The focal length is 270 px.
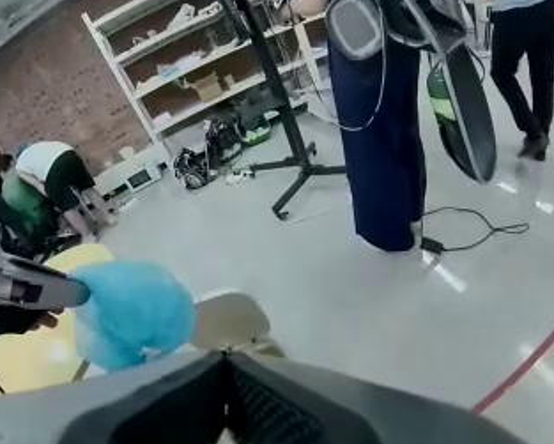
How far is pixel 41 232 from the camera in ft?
6.606

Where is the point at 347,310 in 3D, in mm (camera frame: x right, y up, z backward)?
(290, -352, -1056)

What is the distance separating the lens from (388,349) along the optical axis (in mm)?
884

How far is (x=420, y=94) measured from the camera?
250.0 centimetres

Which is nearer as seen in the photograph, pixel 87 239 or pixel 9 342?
pixel 9 342

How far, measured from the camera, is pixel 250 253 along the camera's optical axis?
1498mm

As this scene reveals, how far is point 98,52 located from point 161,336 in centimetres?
359.3

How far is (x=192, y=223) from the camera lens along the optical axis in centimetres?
197.0

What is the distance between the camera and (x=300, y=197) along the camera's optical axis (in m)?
1.783

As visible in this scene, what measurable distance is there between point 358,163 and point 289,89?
274.0cm

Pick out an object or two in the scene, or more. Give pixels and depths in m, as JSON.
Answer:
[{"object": "blue trash", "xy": [128, 306], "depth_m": 0.254}, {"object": "bin", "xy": [230, 319], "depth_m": 0.532}]

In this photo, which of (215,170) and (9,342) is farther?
(215,170)

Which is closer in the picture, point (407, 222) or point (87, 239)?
point (407, 222)

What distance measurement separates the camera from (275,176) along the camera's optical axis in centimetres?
211.0

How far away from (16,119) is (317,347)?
4039mm

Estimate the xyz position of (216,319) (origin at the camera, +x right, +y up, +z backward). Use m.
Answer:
(-0.118, -0.200, -0.517)

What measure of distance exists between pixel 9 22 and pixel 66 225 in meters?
2.612

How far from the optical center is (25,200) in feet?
6.202
